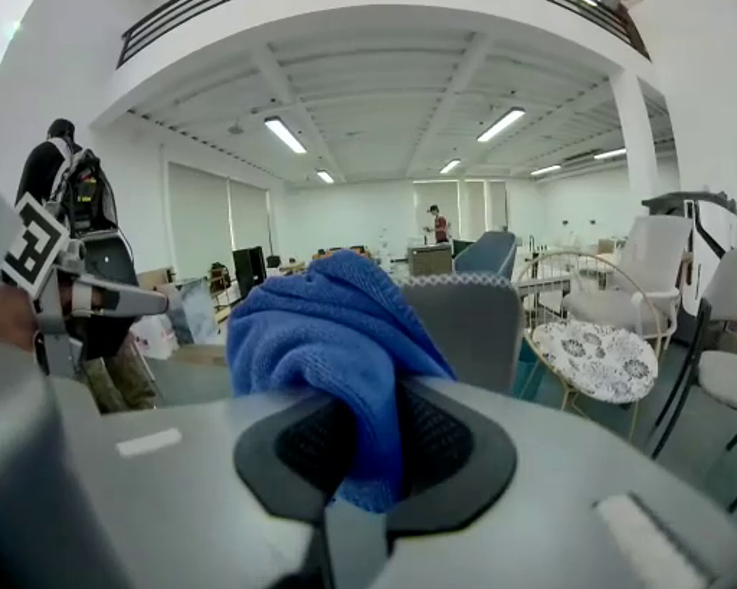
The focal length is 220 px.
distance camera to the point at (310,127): 103.8 inches
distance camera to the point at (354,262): 4.0 inches
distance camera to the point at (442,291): 9.3 inches
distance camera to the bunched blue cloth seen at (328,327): 3.7 inches
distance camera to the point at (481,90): 71.9 inches
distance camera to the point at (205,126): 83.9 inches
